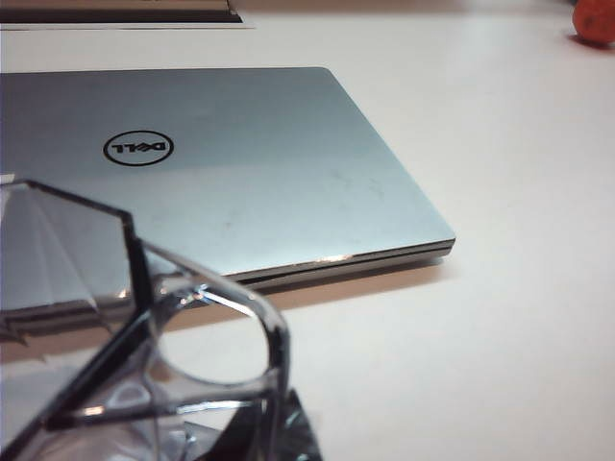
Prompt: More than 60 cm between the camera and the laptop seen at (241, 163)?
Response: nope

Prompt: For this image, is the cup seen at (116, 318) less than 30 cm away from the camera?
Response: yep

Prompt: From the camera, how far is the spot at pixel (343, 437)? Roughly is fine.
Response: From the viewpoint of this photo, the spot at pixel (343, 437) is 17 cm away.

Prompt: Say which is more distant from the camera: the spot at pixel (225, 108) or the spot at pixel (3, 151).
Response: Given the spot at pixel (225, 108) and the spot at pixel (3, 151), the farther one from the lens is the spot at pixel (225, 108).

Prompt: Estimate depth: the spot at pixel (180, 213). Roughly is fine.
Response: In this image, the depth of the spot at pixel (180, 213) is roughly 23 cm.

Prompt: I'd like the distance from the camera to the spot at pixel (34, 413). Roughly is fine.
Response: The distance between the camera and the spot at pixel (34, 413) comes out to 17 cm.

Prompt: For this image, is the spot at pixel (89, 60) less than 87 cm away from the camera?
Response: yep

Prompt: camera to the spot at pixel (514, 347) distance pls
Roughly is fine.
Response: The distance between the camera and the spot at pixel (514, 347) comes out to 21 cm.

